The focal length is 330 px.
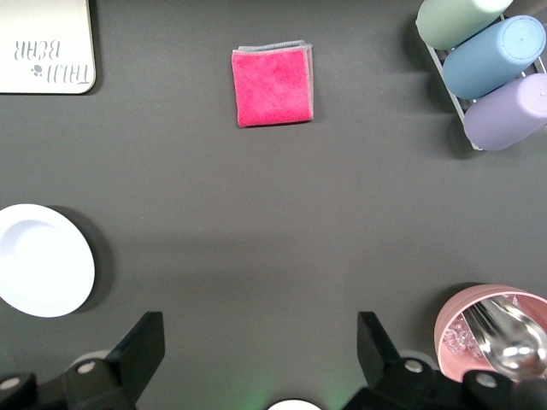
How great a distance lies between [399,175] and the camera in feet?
1.793

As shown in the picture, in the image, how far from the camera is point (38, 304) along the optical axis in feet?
2.090

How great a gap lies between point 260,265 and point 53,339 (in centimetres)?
47.4

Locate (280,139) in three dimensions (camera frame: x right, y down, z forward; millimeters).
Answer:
(6, -111, 552)

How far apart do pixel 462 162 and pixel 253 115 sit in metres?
0.347

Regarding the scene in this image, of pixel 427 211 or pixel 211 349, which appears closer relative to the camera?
pixel 427 211

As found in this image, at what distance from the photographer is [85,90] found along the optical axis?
55.8 centimetres

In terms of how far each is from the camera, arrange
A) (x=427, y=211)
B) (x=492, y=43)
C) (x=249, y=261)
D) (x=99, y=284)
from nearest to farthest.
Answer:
(x=492, y=43) → (x=427, y=211) → (x=249, y=261) → (x=99, y=284)

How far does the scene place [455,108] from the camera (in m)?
0.518

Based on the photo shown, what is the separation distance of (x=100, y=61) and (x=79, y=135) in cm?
13.3

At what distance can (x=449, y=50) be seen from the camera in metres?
0.461

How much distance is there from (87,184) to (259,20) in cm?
41.5

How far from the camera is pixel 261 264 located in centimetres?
60.1

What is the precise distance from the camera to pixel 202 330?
0.640 meters

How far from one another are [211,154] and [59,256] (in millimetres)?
362

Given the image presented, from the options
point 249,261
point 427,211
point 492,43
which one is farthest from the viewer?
point 249,261

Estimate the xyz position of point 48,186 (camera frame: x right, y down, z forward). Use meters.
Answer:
(-0.426, -0.036, 0.610)

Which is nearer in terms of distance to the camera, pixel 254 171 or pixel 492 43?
pixel 492 43

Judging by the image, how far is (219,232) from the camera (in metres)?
0.596

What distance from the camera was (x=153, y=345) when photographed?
0.139 meters

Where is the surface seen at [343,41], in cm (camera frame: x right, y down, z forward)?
(10.3, -25.6, 51.1)

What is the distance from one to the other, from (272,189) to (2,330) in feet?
2.135

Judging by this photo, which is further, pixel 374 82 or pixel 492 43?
pixel 374 82
